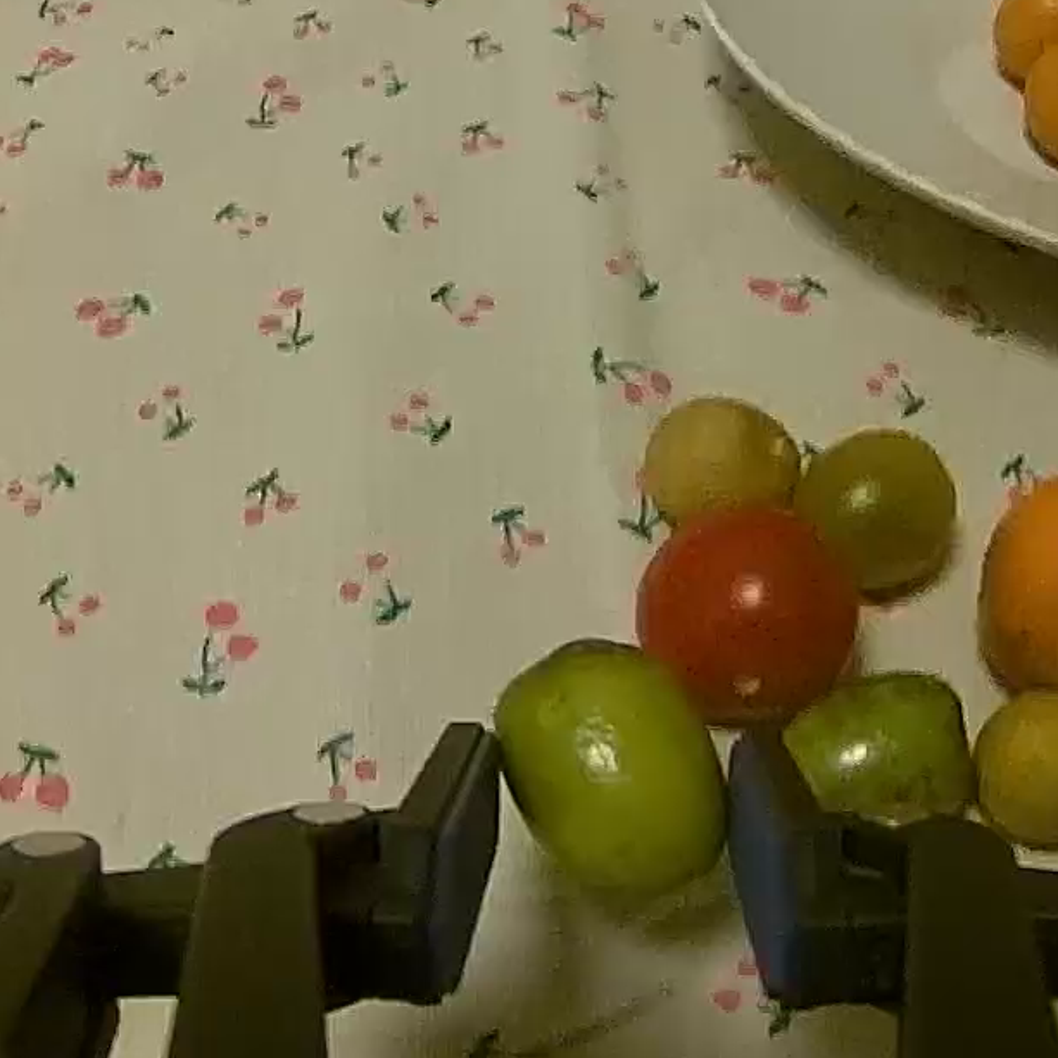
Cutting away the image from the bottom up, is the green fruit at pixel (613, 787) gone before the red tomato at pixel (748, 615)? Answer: yes
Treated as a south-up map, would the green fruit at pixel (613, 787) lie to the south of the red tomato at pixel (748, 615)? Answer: no
